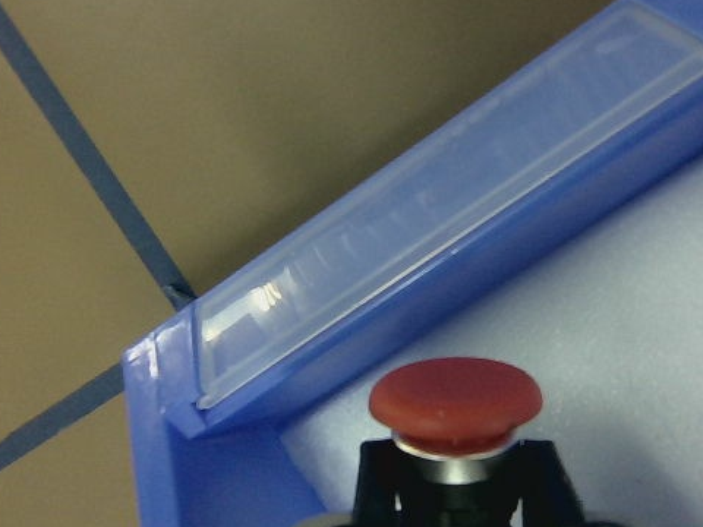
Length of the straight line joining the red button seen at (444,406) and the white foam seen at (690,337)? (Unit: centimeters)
roughly 10.5 centimeters
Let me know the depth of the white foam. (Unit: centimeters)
roughly 21.1 centimeters
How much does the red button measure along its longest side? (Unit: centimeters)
roughly 3.7 centimeters
